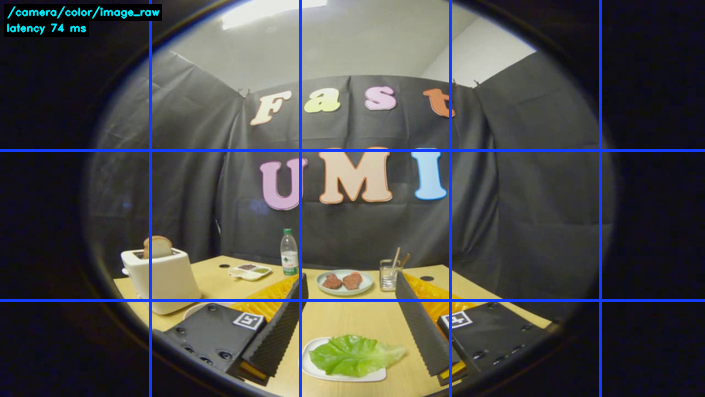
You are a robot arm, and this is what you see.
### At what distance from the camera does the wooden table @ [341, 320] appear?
39.4 cm.

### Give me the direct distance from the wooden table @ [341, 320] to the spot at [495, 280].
96.5 cm.

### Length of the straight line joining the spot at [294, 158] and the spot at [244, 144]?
47.8 cm.

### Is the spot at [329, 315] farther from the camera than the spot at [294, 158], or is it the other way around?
The spot at [294, 158].

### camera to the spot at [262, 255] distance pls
96.9 cm.

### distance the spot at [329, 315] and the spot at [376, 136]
103.3 cm.

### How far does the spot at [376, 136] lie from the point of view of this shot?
100.4 cm.

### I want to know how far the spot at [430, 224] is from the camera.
91.6 cm.

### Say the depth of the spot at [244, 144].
106.6 cm.

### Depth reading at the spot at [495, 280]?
75.4 cm.

